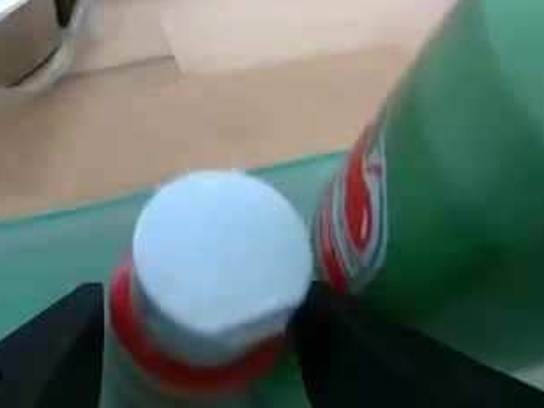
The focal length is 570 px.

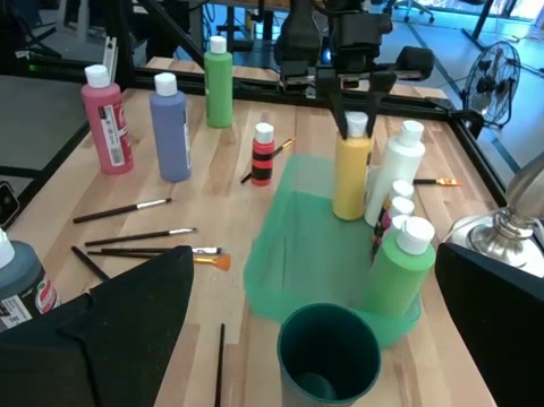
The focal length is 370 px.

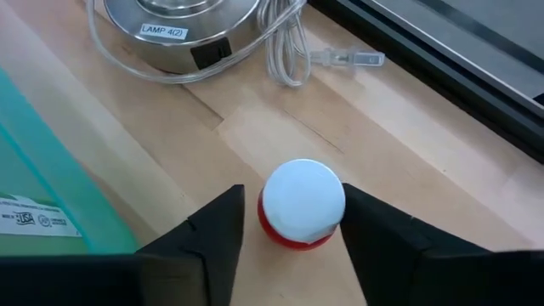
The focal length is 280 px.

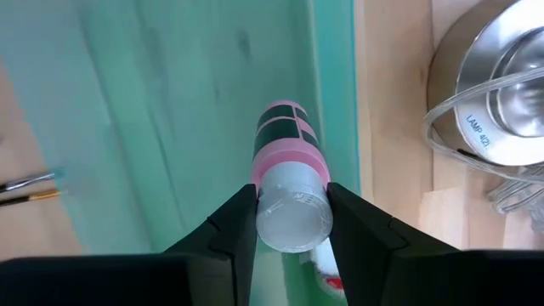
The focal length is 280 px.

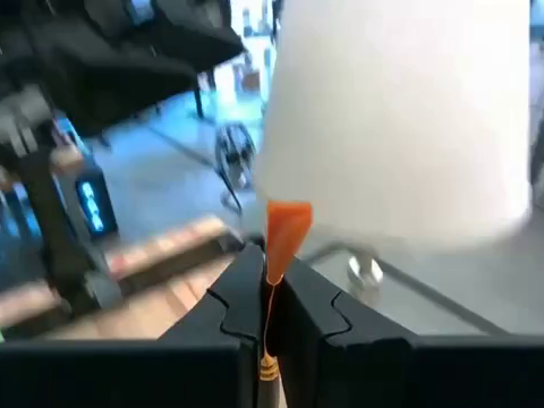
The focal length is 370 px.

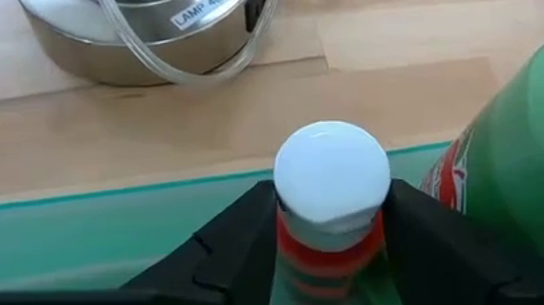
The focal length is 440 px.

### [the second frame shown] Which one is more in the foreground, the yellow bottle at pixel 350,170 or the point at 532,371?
point at 532,371

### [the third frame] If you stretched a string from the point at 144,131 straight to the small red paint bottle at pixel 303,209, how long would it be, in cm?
16.2

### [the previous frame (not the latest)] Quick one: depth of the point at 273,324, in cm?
9.2

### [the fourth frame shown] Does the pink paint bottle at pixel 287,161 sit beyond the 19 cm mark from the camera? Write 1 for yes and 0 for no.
0

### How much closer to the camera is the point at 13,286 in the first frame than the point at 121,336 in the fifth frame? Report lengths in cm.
50.2

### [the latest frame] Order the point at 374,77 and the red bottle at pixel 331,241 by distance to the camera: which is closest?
red bottle at pixel 331,241

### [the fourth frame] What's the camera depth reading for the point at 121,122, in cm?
21.9

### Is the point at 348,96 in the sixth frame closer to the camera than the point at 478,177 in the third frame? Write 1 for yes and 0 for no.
0

